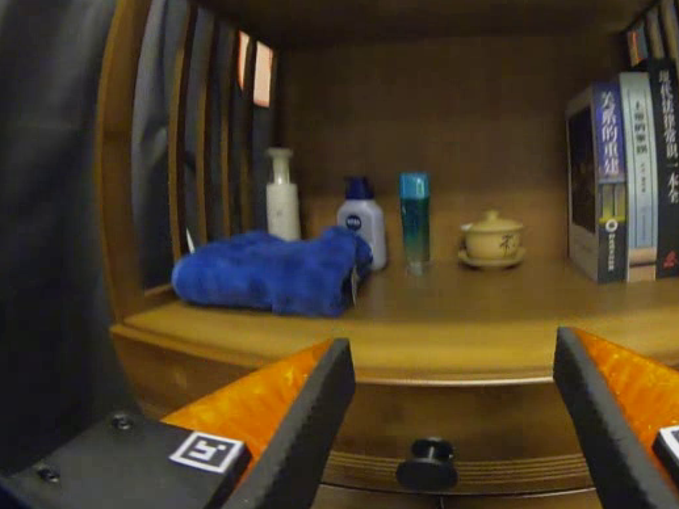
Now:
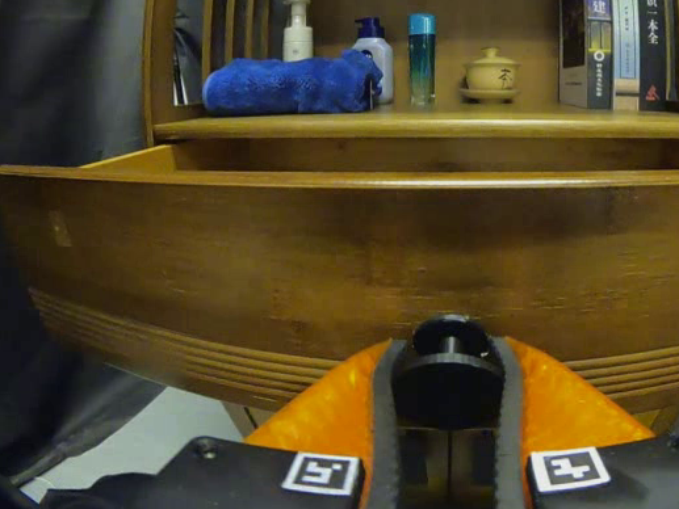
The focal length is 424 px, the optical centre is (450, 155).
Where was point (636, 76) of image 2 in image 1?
[653, 243]
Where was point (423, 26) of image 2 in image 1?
[416, 189]
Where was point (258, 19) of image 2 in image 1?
[235, 175]
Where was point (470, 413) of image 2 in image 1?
on the gripper
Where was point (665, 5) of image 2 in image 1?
out of view
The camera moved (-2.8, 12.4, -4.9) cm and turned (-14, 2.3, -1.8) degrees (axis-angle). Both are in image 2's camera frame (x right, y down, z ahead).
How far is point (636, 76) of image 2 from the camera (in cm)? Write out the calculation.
In image 1: (653, 243)
Lens distortion: too large to triangulate
Estimated depth ≈ 48.3 cm
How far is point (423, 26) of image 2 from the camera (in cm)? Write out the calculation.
In image 1: (416, 189)
Lens distortion: too large to triangulate
Estimated depth ≈ 60.3 cm
